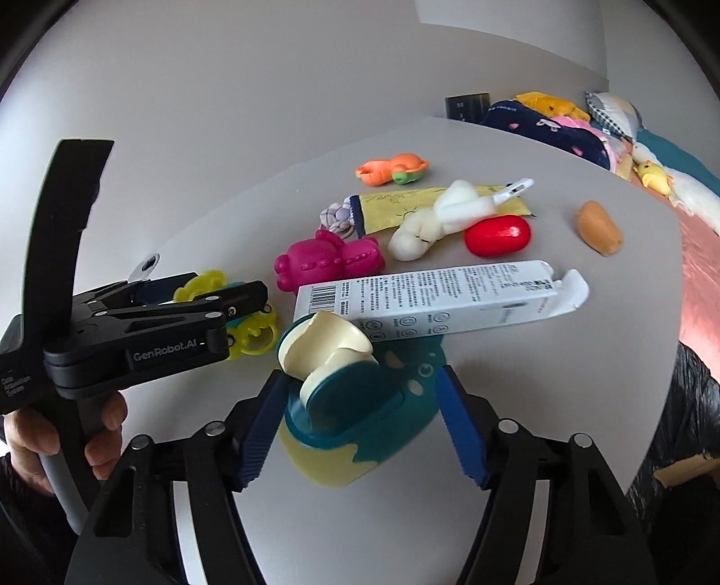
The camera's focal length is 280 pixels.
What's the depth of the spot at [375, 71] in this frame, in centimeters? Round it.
Depth: 34 centimeters.
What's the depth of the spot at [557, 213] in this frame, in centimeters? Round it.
Depth: 19 centimeters.
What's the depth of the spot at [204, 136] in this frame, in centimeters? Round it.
Depth: 27 centimeters.
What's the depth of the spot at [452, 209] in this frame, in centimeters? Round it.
Depth: 16 centimeters.
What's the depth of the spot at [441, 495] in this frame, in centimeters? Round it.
Depth: 9 centimeters.
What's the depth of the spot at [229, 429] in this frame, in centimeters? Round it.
Depth: 7 centimeters.
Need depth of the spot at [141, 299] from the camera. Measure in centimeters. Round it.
Around 15 centimeters.
